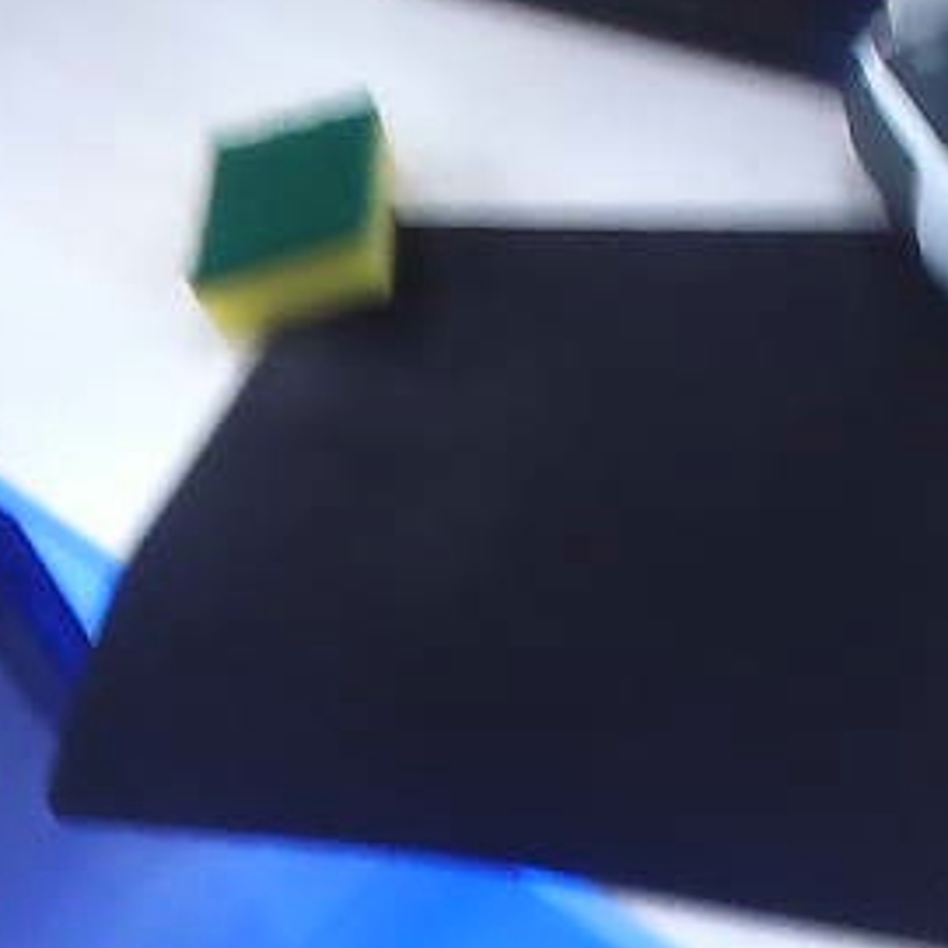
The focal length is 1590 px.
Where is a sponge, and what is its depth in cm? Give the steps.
Position in the image: (302, 243)
Edge pixels: (199, 248), (388, 195)
Apparent span = sqrt((388 - 199)^2 + (248 - 195)^2) = 196 px
Physical span: about 7.3 cm
Depth = focal length * physical span / apparent span = 1590 * 7.3 / 196 = 59.2 cm
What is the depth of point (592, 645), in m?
0.45
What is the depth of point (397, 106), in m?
0.69
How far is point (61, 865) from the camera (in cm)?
142.2
